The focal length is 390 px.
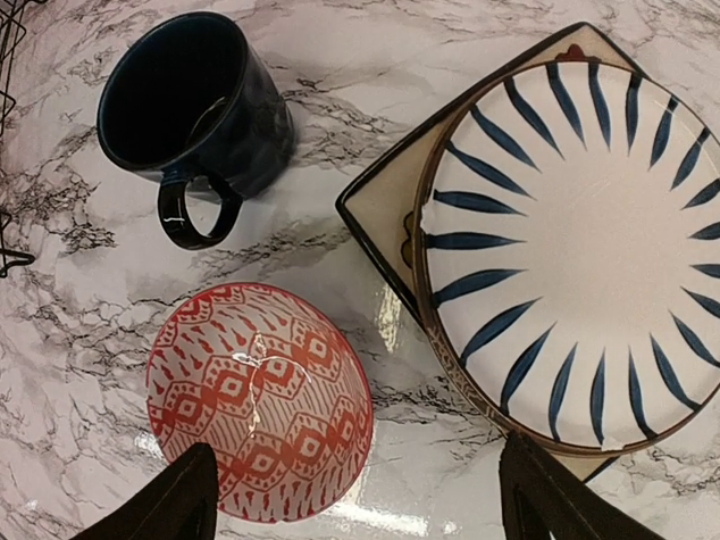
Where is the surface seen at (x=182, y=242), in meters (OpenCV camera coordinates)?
(-0.080, -0.012, 0.164)

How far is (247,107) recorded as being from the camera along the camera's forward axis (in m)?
0.159

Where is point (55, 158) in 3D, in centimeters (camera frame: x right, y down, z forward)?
(-27.7, -10.1, 27.1)

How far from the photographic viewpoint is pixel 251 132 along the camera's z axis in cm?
17.4

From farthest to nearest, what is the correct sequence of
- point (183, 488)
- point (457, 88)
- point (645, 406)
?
point (457, 88) → point (645, 406) → point (183, 488)

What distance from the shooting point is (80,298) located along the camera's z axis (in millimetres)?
250

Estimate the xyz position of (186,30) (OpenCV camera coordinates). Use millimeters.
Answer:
(-90, -125, 165)

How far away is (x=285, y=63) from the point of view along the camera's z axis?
24.1cm

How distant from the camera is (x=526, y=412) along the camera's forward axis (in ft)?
0.542

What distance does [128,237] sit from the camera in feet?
0.811

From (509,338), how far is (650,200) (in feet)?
0.362

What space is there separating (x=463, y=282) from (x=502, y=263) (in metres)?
0.021

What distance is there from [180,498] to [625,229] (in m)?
0.216

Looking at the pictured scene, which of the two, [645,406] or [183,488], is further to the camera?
[645,406]

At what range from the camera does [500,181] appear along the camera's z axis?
0.595 ft

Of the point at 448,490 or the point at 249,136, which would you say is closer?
the point at 249,136

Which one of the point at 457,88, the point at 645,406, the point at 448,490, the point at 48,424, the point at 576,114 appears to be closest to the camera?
the point at 645,406

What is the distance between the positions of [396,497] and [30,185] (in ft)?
1.328

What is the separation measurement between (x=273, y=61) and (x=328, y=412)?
0.752 feet

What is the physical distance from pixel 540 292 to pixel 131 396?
0.268m

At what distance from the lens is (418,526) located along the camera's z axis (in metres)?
0.200

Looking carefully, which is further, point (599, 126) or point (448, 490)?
point (448, 490)

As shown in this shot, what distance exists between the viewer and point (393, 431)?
8.21 inches
